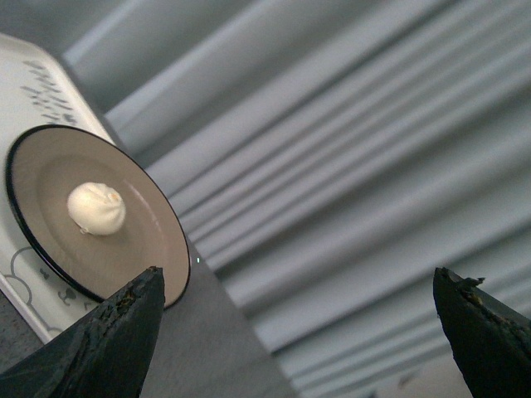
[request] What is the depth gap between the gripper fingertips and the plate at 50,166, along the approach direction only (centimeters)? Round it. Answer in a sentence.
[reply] Moving straight along its axis, the tool tip reaches the level of the plate at 50,166 after 21 cm.
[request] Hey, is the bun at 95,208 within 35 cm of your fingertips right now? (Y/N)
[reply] Y
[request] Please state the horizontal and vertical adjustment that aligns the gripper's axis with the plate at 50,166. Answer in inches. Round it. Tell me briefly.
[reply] Go 9 in to the left and 2 in down.
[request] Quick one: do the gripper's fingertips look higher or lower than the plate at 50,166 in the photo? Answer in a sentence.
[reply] The gripper's fingertips are lower in the photo.
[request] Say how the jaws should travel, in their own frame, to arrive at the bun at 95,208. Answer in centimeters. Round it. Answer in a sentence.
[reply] Go 17 cm to the left, 9 cm down and 20 cm forward.
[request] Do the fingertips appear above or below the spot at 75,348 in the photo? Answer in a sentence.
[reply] The fingertips appear above the spot at 75,348 in the photo.
